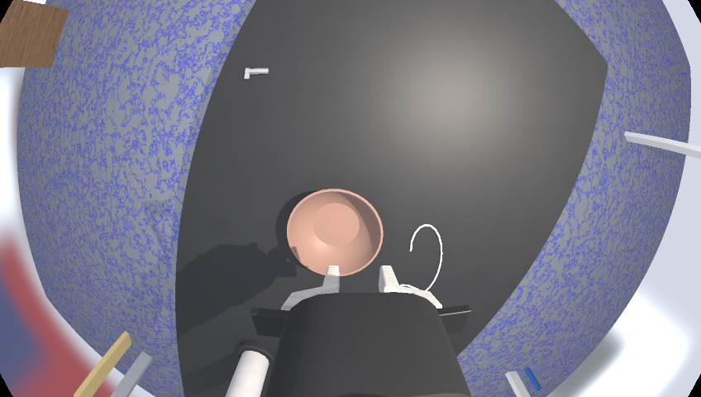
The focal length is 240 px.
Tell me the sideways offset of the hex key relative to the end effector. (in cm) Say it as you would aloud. Thirteen centimetres to the left.
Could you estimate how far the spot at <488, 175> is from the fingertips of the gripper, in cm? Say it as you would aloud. Twenty-seven centimetres.
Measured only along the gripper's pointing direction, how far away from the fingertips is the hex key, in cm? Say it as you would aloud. Eighteen centimetres.
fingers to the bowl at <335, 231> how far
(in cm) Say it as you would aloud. Eighteen centimetres.
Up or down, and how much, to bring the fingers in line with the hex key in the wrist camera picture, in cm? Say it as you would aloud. Eighteen centimetres up.
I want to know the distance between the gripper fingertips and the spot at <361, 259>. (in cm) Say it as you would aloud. Seventeen centimetres.
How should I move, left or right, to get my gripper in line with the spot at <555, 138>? Right.
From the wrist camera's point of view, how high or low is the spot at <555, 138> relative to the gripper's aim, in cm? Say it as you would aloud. Eleven centimetres up.
